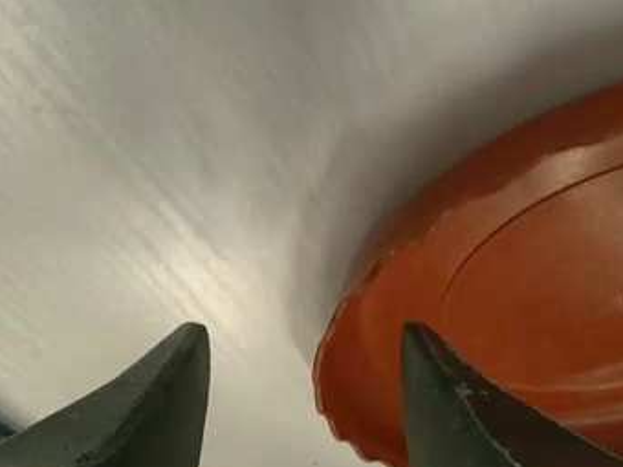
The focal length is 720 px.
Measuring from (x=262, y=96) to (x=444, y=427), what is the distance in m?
0.065

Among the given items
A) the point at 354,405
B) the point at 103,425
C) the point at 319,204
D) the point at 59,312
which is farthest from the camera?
the point at 354,405

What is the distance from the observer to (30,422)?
0.718ft

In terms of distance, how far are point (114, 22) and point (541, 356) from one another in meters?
0.151

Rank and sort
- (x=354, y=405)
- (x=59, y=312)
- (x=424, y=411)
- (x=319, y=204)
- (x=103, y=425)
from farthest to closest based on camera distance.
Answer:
(x=354, y=405), (x=59, y=312), (x=319, y=204), (x=424, y=411), (x=103, y=425)

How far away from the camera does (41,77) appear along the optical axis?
0.123 metres

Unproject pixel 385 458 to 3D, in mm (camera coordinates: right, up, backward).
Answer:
(22, -66, -209)

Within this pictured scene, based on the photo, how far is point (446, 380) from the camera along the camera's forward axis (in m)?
0.109

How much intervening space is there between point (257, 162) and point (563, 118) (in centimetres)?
5.8

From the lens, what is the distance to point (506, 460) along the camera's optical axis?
0.080 meters

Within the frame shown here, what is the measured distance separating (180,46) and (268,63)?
15 mm

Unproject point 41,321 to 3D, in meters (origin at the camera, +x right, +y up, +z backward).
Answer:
(-0.067, -0.022, -0.178)

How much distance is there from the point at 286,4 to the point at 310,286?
78mm

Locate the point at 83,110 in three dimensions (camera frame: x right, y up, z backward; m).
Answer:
(-0.041, 0.022, -0.129)

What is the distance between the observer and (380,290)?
0.171m

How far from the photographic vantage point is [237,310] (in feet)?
0.592

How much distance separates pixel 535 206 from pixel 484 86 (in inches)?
1.44

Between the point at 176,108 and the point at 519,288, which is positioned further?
the point at 519,288

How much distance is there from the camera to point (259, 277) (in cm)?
17.1

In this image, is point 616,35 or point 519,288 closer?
point 616,35

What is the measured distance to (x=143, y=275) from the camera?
16.7 centimetres

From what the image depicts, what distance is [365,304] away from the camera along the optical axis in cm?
17.2

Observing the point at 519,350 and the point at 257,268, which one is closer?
the point at 257,268
